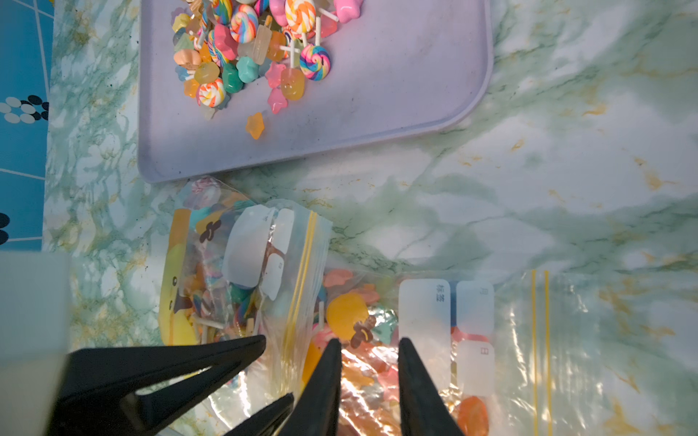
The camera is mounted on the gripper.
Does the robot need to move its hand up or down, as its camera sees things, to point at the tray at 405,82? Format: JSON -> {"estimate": "up"}
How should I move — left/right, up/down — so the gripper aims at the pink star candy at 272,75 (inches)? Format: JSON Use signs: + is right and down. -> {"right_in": -3.2, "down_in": -3.7}
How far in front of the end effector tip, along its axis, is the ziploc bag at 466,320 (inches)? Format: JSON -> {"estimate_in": 1.3}
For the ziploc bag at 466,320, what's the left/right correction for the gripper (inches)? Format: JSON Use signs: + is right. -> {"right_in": 2.2}
